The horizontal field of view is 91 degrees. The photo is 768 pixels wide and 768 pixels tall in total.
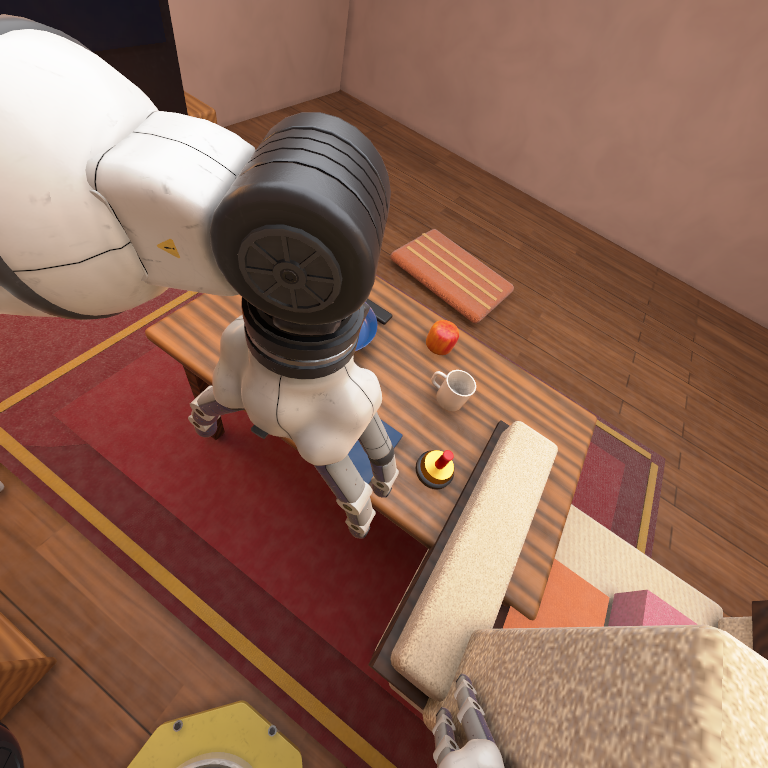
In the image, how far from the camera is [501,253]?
2948 mm

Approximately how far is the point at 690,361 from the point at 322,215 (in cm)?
344.3

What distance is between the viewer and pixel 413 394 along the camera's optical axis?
112.8 cm

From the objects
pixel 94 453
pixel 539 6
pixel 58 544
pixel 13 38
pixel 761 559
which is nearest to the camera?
pixel 13 38

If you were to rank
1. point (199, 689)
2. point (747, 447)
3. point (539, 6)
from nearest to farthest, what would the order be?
point (199, 689)
point (747, 447)
point (539, 6)

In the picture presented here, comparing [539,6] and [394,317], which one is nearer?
[394,317]

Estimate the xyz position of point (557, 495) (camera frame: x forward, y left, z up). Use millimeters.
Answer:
(1053, -486, -312)

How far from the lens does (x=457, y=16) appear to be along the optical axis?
3044 mm

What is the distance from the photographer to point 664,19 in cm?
248.8

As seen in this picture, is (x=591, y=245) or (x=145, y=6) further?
(x=591, y=245)

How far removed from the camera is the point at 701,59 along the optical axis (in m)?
2.511

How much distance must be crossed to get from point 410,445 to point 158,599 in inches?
40.95

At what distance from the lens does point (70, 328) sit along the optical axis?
5.700 feet

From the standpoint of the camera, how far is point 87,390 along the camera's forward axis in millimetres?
1601

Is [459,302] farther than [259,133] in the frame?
No

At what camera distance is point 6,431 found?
4.742ft

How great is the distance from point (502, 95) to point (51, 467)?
13.177 feet

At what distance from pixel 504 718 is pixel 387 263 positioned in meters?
2.426

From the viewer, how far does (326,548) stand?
4.840ft

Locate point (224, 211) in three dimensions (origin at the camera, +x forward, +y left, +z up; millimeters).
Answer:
(165, 70, 76)

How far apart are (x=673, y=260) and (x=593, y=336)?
147.2 cm

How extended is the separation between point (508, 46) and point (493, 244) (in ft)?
5.192

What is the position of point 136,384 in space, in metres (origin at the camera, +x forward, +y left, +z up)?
(1.659, 1.092, -0.002)
